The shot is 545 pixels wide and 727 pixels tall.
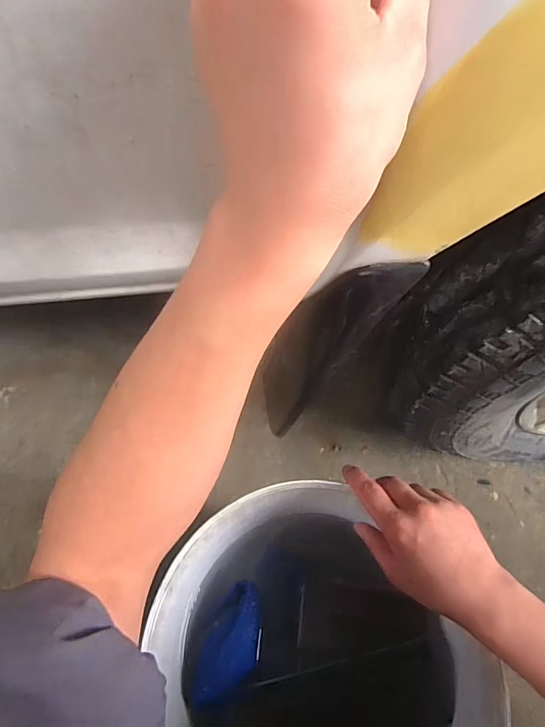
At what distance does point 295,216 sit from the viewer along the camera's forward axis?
0.162 m

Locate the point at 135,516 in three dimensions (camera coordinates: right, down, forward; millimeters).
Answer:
(-72, 80, 227)

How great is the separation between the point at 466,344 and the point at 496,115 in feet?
0.816

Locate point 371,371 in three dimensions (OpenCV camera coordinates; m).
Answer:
(0.200, 0.017, 0.878)

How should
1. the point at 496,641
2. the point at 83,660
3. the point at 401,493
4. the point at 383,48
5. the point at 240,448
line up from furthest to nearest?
the point at 240,448
the point at 401,493
the point at 496,641
the point at 83,660
the point at 383,48

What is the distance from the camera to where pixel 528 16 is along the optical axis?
0.151 m

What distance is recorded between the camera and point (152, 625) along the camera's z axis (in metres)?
0.399

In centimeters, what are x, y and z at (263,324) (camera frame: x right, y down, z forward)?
(-0.4, -1.7, 19.3)

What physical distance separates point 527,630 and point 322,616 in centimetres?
28.1

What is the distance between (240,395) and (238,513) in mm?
278

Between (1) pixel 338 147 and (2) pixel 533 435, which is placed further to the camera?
(2) pixel 533 435

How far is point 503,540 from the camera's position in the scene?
29.55 inches

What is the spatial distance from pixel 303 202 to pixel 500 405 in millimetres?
384

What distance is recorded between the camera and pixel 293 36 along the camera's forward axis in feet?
0.408

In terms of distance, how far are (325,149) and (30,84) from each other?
0.530ft

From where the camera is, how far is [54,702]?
7.05 inches

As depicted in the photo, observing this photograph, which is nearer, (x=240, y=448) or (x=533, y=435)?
(x=533, y=435)

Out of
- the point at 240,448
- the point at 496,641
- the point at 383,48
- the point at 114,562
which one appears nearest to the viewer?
the point at 383,48

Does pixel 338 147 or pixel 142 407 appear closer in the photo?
pixel 338 147

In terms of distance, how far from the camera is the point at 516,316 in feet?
1.147

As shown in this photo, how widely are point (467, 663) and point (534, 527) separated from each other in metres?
0.424

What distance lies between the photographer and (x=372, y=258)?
0.879 feet

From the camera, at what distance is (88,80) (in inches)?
8.33
